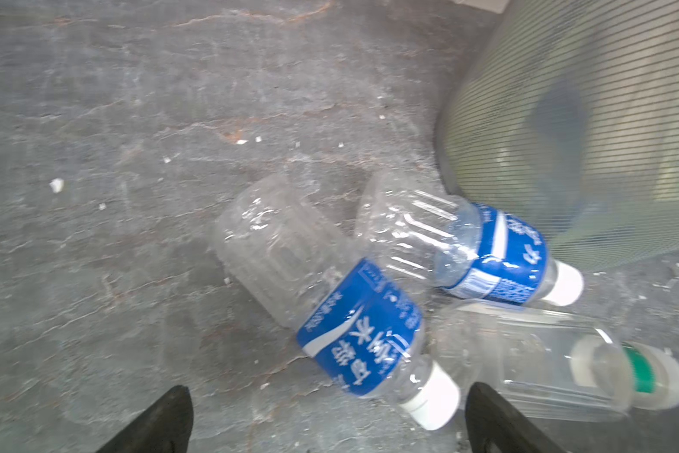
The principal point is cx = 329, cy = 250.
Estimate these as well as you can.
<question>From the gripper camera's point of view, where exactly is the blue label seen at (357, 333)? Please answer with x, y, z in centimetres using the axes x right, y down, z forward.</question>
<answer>(1.4, 4.4, 14.4)</answer>
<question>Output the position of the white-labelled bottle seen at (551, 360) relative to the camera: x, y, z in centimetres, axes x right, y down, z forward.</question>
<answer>(13.0, 6.7, 17.1)</answer>
